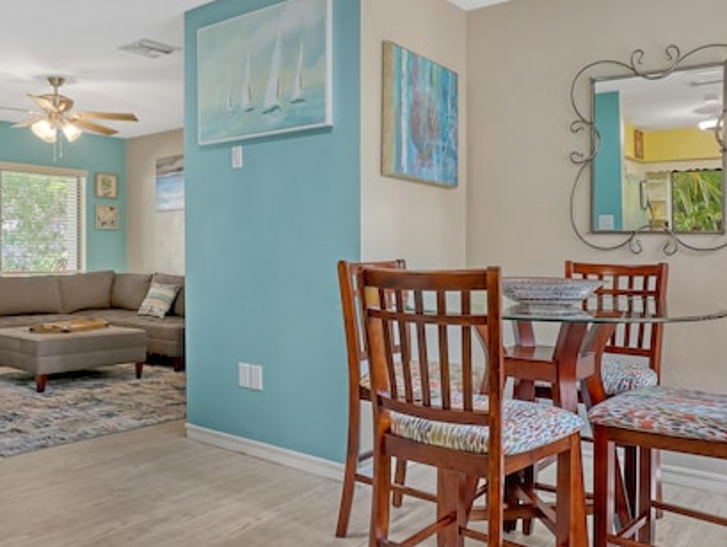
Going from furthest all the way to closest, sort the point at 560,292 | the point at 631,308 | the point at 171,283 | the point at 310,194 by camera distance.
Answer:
the point at 171,283 > the point at 310,194 > the point at 631,308 > the point at 560,292

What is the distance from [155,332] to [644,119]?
4310mm

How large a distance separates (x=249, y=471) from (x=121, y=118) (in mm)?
3006

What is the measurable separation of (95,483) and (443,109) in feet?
7.72

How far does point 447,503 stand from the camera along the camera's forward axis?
2103 mm

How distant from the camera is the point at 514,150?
348cm

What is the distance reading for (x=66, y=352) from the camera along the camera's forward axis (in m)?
4.89

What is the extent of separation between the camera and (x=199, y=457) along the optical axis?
3367mm

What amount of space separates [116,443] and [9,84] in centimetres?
321

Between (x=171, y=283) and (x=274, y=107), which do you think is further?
(x=171, y=283)

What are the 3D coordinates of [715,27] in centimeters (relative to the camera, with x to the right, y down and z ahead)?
(148, -104, 288)

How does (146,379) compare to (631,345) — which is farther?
(146,379)

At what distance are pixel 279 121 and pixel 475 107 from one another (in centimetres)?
108

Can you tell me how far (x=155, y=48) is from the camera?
4350mm

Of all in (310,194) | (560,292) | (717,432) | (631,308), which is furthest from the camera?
(310,194)

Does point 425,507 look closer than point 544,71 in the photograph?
Yes

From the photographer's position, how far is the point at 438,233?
345 centimetres

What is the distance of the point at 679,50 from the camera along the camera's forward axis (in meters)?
2.97

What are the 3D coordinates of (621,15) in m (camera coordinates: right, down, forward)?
(1.18, -1.18, 3.13)

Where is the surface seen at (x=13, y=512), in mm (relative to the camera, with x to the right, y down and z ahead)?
(-1328, 906, 2672)

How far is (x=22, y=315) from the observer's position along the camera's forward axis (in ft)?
21.4

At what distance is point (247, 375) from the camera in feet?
11.2

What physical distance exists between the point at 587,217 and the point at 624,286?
379 mm
